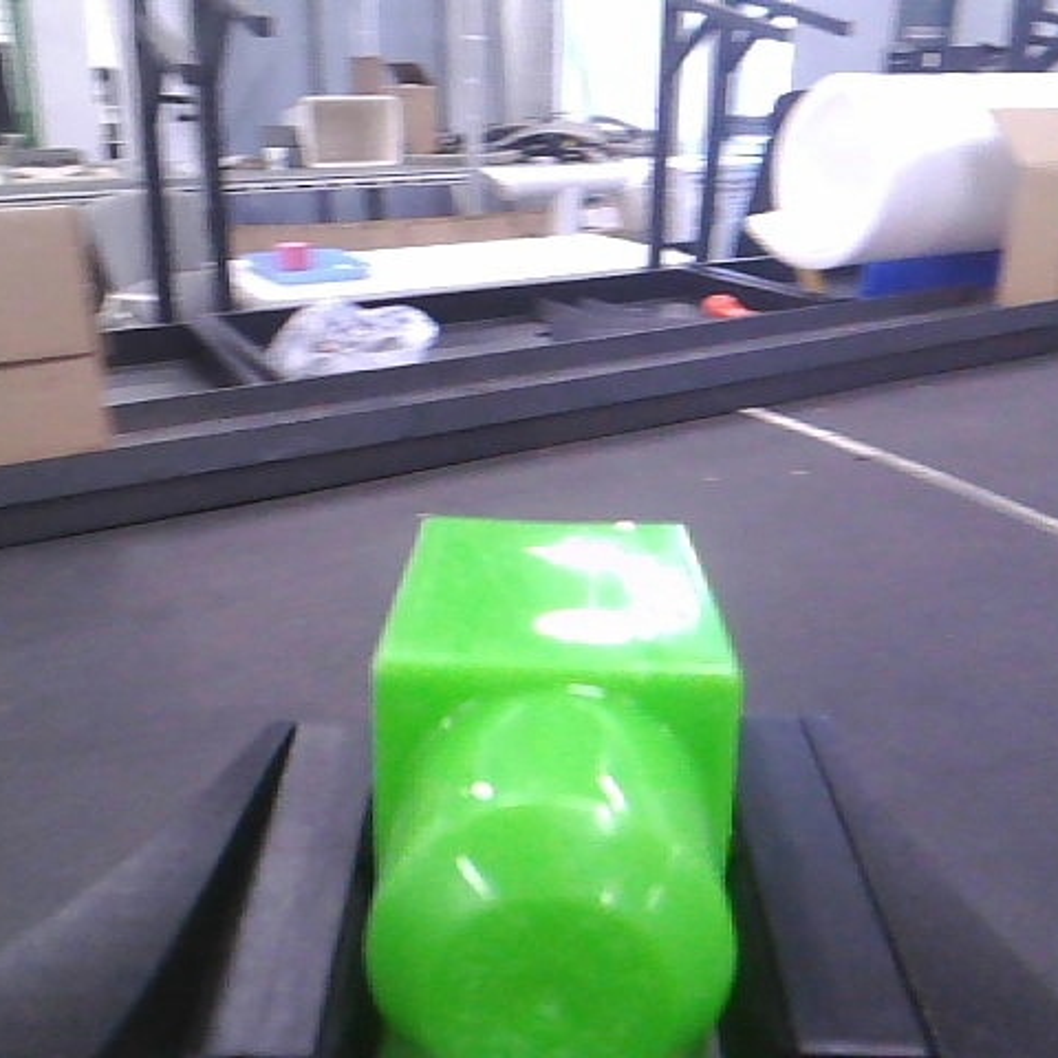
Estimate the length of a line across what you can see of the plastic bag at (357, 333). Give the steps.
Real size ≈ 26.7 cm
Endpoints: (270, 344), (436, 324)
Apparent size = sqrt((436 - 270)^2 + (344 - 324)^2) = 167 px
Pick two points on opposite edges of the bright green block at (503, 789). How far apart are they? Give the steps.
Real size ≈ 3.2 cm
Endpoints: (374, 786), (731, 795)
Apparent size = sqrt((731 - 374)^2 + (795 - 786)^2) = 357 px
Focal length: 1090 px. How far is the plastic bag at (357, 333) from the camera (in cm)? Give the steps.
Distance = focal length * real size / apparent size = 1090 * 26.7 / 167 = 174.3 cm
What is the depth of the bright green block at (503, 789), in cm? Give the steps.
Distance = focal length * real size / apparent size = 1090 * 3.2 / 357 = 9.8 cm
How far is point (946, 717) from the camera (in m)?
0.685
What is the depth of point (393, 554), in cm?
90.0
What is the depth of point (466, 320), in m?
2.022
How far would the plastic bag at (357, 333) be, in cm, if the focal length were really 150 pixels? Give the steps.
Distance = focal length * real size / apparent size = 150 * 26.7 / 167 = 24.0 cm
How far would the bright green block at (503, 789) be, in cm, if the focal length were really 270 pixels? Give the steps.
Distance = focal length * real size / apparent size = 270 * 3.2 / 357 = 2.4 cm
